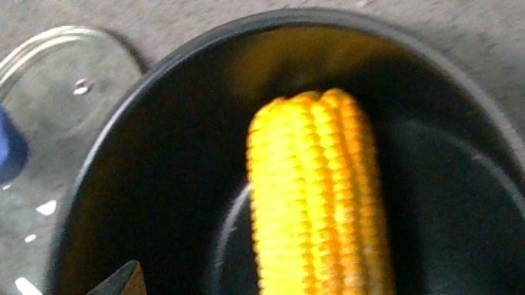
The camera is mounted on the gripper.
Suppose the gripper picks items starting from the bottom of the frame and working up. Which of the corn at x=314, y=176 or the lid at x=62, y=82 does it pick second?
the lid
Is the lid at x=62, y=82's pixel column index in the image higher than the corn at x=314, y=176's?
no
In the camera's image, would moving the corn at x=314, y=176 straight to the left head it toward the lid at x=62, y=82?
yes
Cropping away the lower part of the picture bit by bit, which of the corn at x=314, y=176 or the lid at x=62, y=82 is the last to remain?
the lid
Suppose a laser rangefinder on the camera measures both. Which reflection returns later, the lid at x=62, y=82 or the corn at x=314, y=176?
the lid
